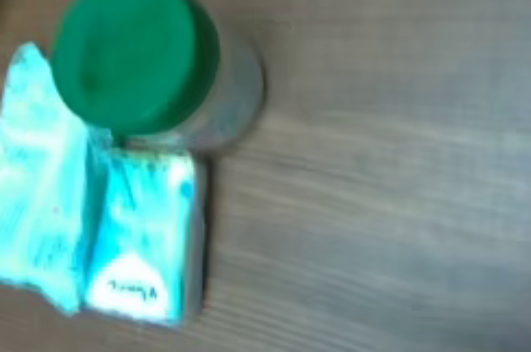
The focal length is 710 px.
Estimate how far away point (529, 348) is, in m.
0.277
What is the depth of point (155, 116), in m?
0.271
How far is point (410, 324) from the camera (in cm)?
29.6
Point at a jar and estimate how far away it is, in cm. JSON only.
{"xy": [157, 72], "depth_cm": 27.2}
